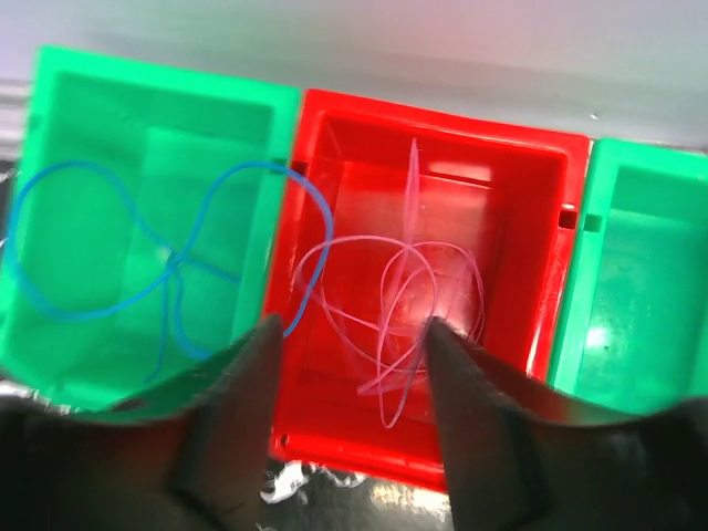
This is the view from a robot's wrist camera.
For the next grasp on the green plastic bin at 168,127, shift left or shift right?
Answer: left
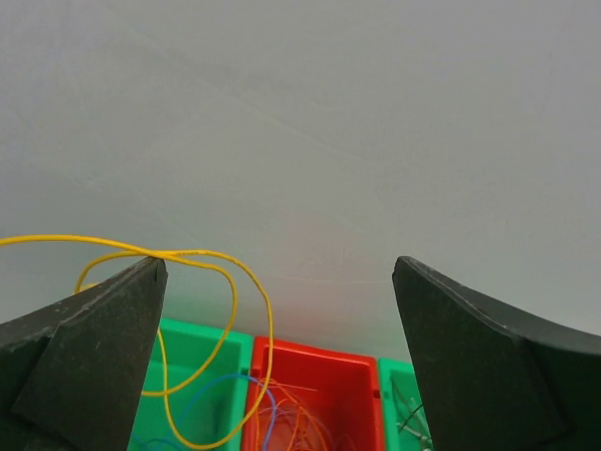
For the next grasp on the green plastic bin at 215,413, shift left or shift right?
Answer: left
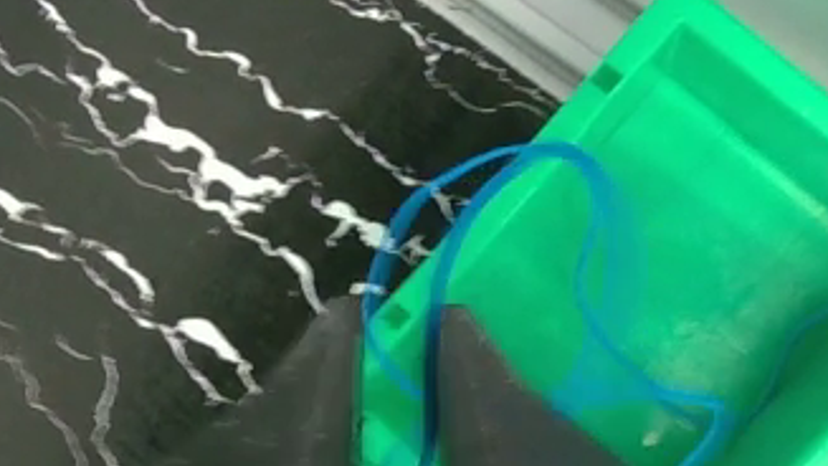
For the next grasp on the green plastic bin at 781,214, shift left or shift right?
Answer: right
